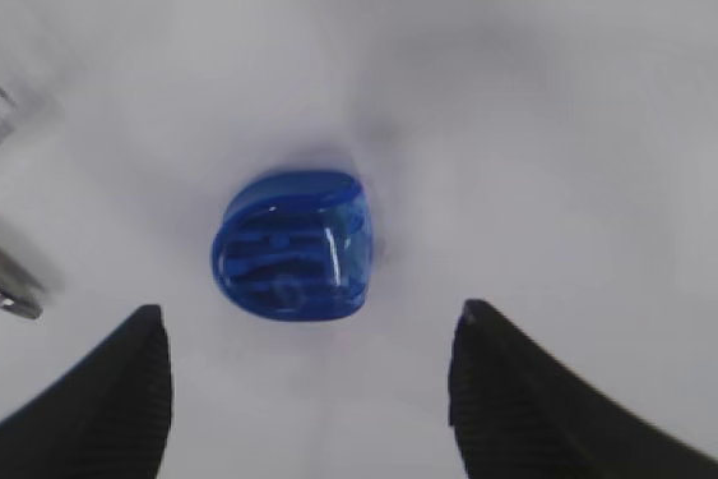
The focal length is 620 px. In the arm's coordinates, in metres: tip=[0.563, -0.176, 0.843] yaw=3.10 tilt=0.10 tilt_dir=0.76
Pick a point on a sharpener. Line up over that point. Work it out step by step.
Sharpener: pixel (291, 244)
Spot straight below the gripper: (314, 224)
Error right in the picture ≈ -0.006 m
Error up in the picture ≈ -0.006 m
Picture right, in the arm's axes = (cos(yaw), sin(yaw)) = (cos(3.10), sin(3.10)) = (-0.999, 0.042)
Picture up, in the arm's axes = (-sin(yaw), cos(yaw)) = (-0.042, -0.999)
Move = error right × picture right + error up × picture up = -0.006 × (-0.999, 0.042) + (-0.006) × (-0.042, -0.999) = (0.006, 0.006) m
New position = tip + move = (0.563, -0.176) + (0.006, 0.006) = (0.569, -0.170) m
Length of the move = √(0.006² + 0.006²) = 0.008 m
Lined up before moving (within 0.02 m)? 0.008 < 0.02, so yes
